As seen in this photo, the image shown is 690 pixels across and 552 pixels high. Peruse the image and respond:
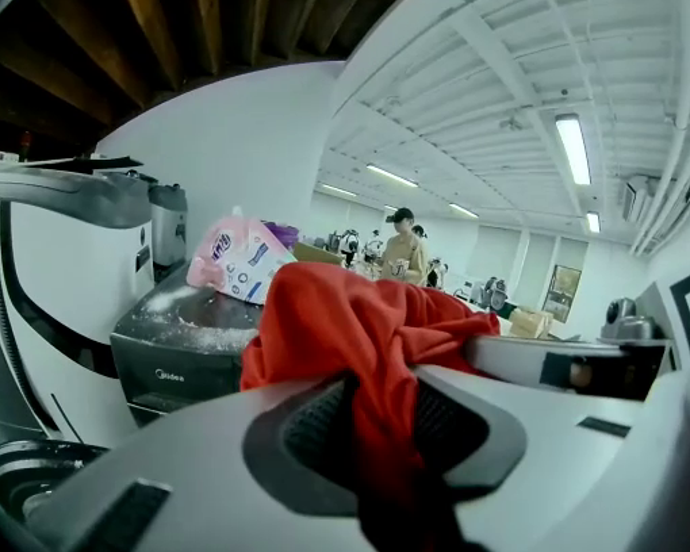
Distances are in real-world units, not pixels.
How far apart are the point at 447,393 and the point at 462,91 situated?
2345 millimetres

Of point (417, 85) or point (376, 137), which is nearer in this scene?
point (417, 85)

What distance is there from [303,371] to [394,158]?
158.50 inches

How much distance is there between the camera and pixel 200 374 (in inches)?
10.21

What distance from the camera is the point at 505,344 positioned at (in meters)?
0.104

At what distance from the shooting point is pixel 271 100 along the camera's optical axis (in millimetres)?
1241

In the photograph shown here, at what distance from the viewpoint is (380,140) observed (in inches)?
109.47

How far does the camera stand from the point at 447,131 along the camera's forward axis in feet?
6.650

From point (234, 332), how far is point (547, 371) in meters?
0.387

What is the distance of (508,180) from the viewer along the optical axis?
2.557 metres

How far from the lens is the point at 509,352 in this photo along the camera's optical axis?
10.0 cm

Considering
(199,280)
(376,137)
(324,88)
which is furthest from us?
(376,137)

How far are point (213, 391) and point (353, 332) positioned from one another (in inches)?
12.28

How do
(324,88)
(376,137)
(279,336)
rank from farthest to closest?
(376,137)
(324,88)
(279,336)

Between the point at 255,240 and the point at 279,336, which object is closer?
the point at 279,336

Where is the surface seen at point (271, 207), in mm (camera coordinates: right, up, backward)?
(-612, 550, -1601)

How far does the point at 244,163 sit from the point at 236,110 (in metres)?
0.404

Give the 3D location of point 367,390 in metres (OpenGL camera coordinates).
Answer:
(0.009, -0.051, -0.084)

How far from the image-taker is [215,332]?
31.0cm

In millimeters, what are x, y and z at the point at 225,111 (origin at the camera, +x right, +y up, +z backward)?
(-906, 1157, -1140)

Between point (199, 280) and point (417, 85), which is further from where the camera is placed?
point (417, 85)

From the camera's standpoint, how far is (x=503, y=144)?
1.747 meters

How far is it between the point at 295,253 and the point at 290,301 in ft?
3.851
